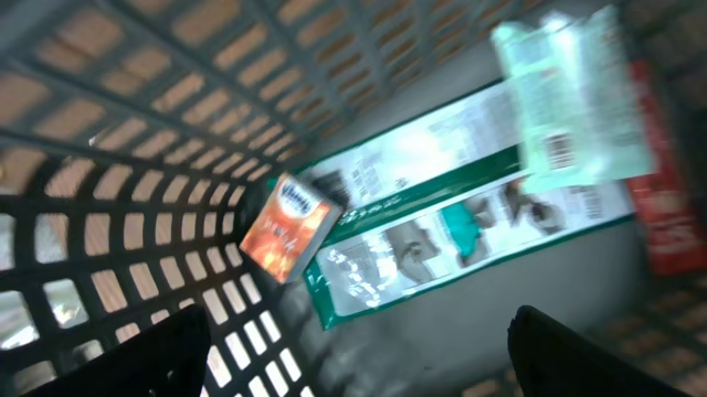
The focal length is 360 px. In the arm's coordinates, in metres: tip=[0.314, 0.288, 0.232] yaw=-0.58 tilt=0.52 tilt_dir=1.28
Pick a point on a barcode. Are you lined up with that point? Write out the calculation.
Barcode: at (558, 145)
Spot straight below the gripper: (394, 251)
Error right in the image ≈ 0.113 m
Error up in the image ≈ 0.079 m
Image right, in the arm's axes = (cos(yaw), sin(yaw)) = (cos(-0.58), sin(-0.58)) = (0.836, -0.548)
Image up, in the arm's axes = (-sin(yaw), cos(yaw)) = (0.548, 0.836)
Move = error right × image right + error up × image up = 0.113 × (0.836, -0.548) + 0.079 × (0.548, 0.836) = (0.138, 0.004) m
New position = tip + move = (0.314, 0.288) + (0.138, 0.004) = (0.452, 0.292) m
Length of the move = √(0.138² + 0.004²) = 0.138 m
Lined up (within 0.02 m)? 0.138 ≥ 0.02, so no
